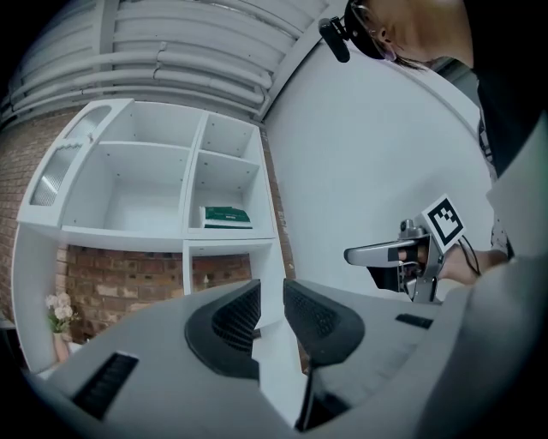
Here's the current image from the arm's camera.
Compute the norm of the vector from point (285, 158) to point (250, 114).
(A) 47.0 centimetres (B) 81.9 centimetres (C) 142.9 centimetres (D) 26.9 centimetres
B
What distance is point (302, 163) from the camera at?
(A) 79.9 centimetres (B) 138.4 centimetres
A
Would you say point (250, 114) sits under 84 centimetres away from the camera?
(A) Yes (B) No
B
